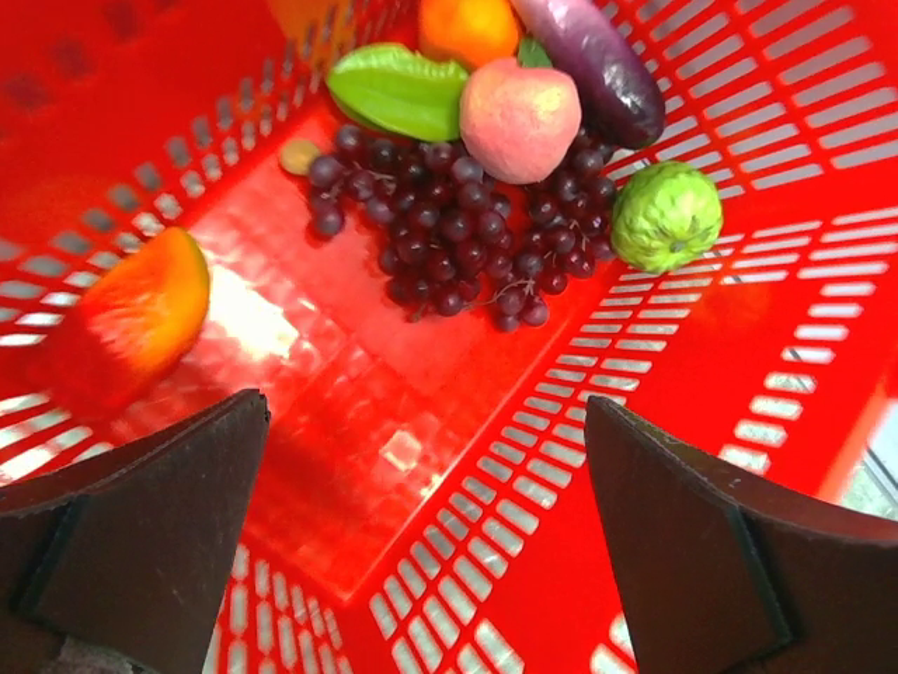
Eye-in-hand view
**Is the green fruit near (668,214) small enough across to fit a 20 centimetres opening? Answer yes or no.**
Yes.

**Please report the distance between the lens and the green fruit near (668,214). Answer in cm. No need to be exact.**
Close to 35 centimetres.

